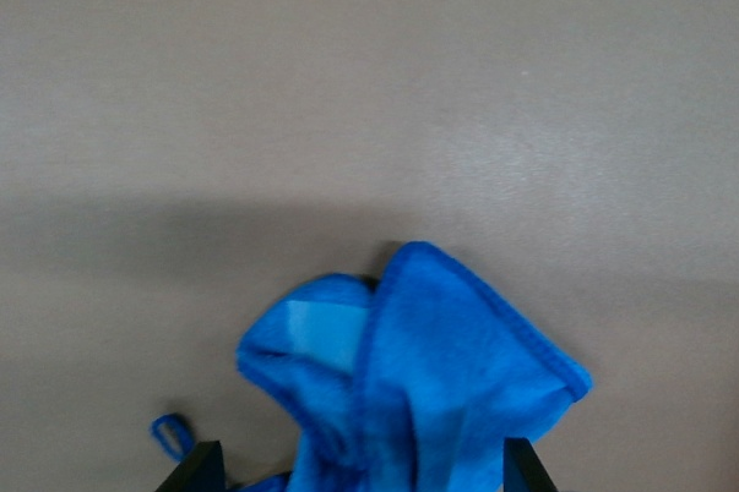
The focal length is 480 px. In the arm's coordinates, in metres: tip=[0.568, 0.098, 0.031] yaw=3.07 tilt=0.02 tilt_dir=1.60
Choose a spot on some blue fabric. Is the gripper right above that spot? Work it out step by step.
Blue fabric: pixel (407, 378)
Where the gripper would land: (365, 431)
Gap right in the picture ≈ 0.017 m
Gap up in the picture ≈ 0.020 m
Picture right, in the arm's axes = (cos(yaw), sin(yaw)) = (cos(3.07), sin(3.07)) = (-0.997, 0.072)
Picture up, in the arm's axes = (-sin(yaw), cos(yaw)) = (-0.072, -0.997)
Move = gap right × picture right + gap up × picture up = 0.017 × (-0.997, 0.072) + 0.020 × (-0.072, -0.997) = (-0.018, -0.019) m
Target = tip + move = (0.568, 0.098) + (-0.018, -0.019) = (0.550, 0.079) m
Length of the move = √((-0.018)² + (-0.019)²) = 0.026 m
Lined up (within 0.02 m)? 0.026 ≥ 0.02, so no
